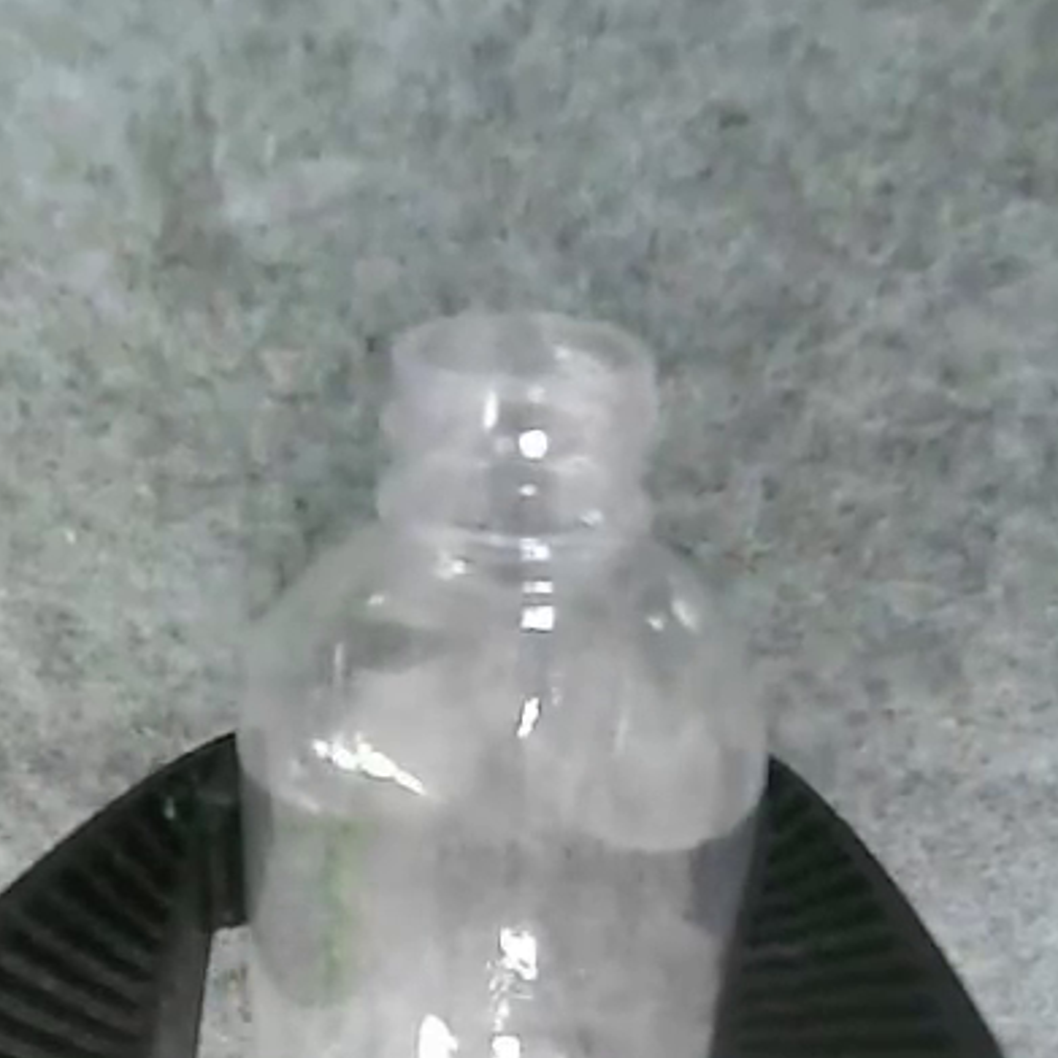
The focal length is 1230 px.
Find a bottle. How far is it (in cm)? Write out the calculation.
Pixel: (501, 721)
Opposite edges: (244, 771), (764, 771)
Size in the image = 764 − 244 = 520 px
Physical size ≈ 5.0 cm
Depth = focal length × physical size / size in the image = 1230 × 5.0 / 520 = 11.8 cm
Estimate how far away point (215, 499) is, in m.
0.117
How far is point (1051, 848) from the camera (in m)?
0.131
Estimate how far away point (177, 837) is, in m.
0.114
